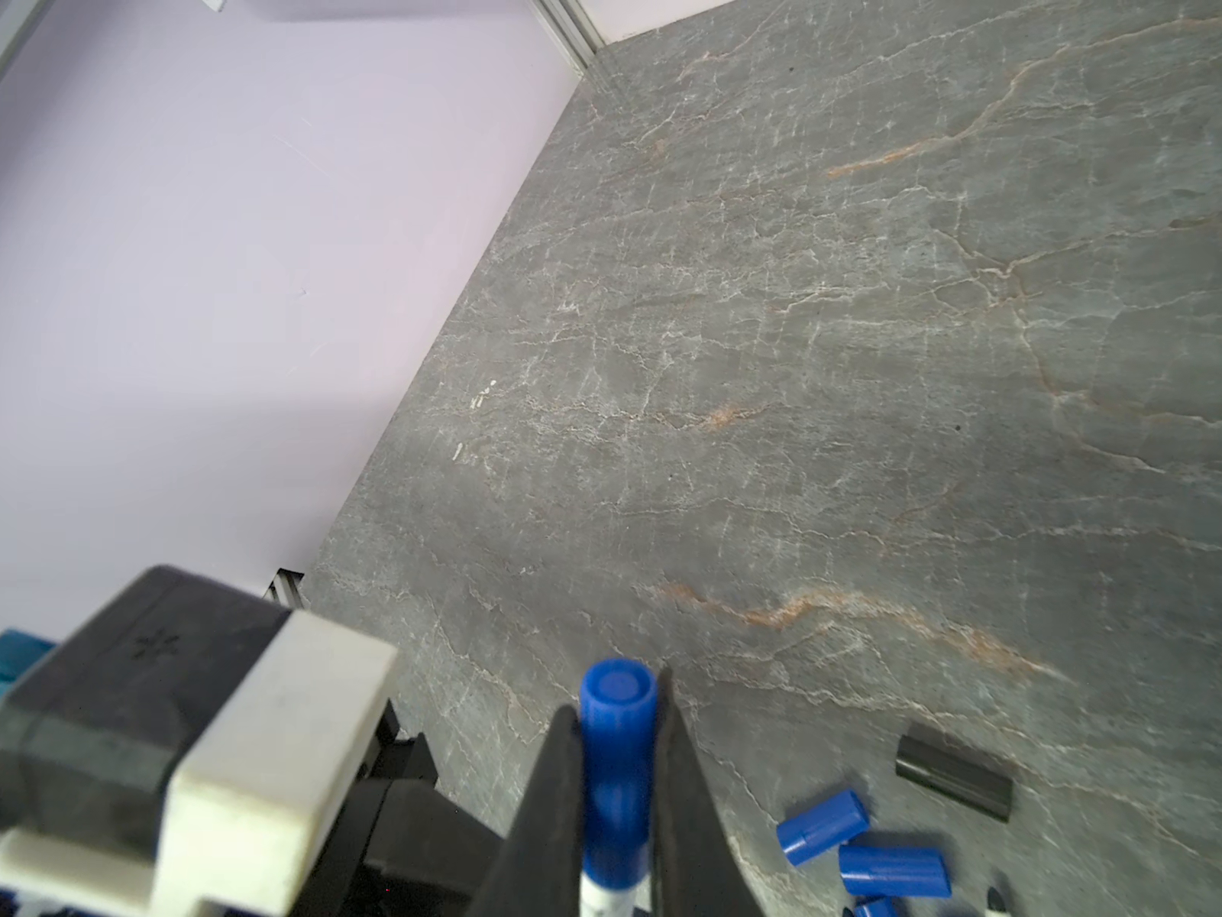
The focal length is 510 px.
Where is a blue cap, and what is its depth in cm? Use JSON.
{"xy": [835, 819], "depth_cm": 19.6}
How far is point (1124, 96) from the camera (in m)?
0.239
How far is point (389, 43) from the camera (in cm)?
53.0
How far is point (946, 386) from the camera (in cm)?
23.9
